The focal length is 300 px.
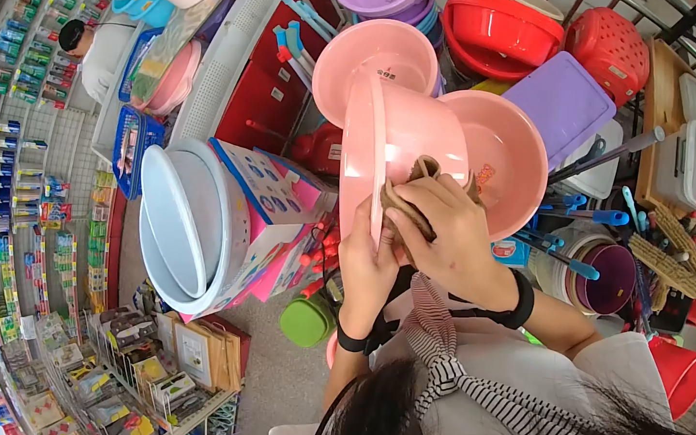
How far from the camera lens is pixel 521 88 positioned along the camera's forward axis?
71.0cm

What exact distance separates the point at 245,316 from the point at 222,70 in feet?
4.380

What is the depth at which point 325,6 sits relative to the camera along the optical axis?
1.170 metres

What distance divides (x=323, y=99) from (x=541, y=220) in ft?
3.465

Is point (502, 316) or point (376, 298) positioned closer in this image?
point (502, 316)

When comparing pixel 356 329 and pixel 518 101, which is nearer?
pixel 356 329

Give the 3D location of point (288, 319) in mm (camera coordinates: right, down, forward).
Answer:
(-277, 467, 1288)

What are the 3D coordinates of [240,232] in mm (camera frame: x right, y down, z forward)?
(-224, 32, 594)

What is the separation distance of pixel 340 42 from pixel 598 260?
3.080ft

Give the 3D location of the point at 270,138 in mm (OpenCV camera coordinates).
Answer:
(-329, -327, 1178)

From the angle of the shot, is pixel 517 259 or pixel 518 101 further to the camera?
pixel 517 259

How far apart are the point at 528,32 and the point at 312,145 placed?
1.079m

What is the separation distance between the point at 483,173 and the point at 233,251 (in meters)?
0.621

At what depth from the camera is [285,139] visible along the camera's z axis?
4.493ft

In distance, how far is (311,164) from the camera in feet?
4.722

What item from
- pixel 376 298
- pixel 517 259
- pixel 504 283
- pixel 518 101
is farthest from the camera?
pixel 517 259

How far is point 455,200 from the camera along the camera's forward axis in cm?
24.5

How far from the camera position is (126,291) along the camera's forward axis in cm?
208.3

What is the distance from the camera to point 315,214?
95.6cm

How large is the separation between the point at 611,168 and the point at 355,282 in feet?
3.479

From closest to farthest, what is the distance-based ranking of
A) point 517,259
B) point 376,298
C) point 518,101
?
point 376,298, point 518,101, point 517,259

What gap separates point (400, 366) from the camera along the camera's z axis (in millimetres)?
281

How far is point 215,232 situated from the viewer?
541mm
